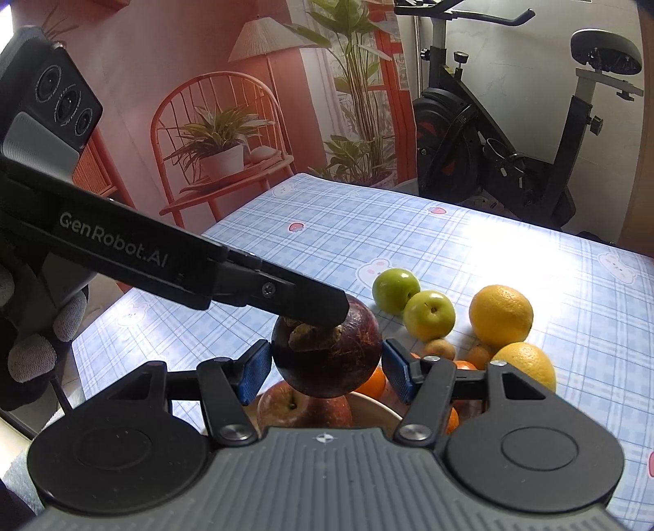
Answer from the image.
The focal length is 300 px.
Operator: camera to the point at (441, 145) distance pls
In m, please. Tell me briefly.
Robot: Approximately 1.050 m.
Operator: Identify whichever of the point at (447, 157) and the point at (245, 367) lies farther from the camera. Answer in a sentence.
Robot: The point at (447, 157) is farther.
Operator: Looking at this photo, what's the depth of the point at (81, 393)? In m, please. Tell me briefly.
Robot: 0.303 m from the camera.
